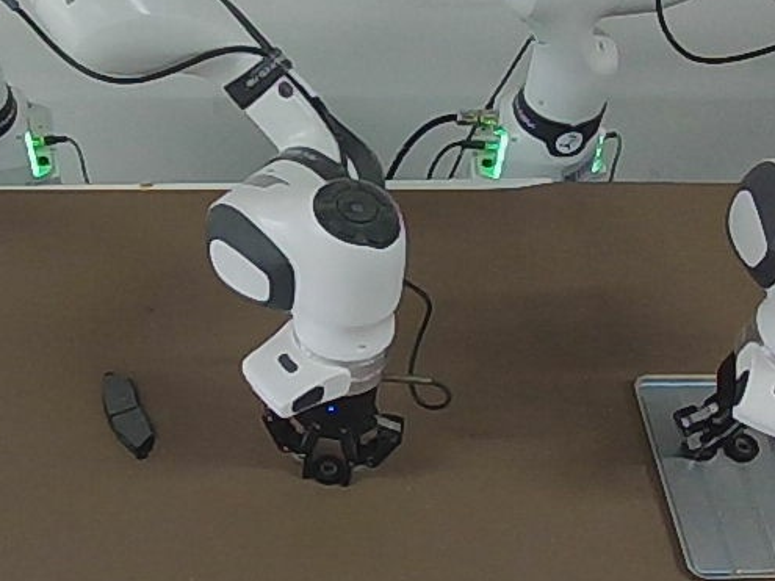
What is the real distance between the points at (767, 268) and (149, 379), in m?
0.617
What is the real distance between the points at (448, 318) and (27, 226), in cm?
53.2
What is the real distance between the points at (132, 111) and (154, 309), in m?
0.945
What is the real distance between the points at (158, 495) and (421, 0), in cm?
118.3
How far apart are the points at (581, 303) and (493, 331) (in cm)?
11.6
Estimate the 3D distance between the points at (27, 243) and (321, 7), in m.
0.867
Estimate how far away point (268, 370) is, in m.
0.820
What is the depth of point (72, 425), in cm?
102.4
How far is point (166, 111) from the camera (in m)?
1.940
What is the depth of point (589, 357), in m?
1.088
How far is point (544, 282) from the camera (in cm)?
115.6
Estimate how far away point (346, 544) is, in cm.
95.0
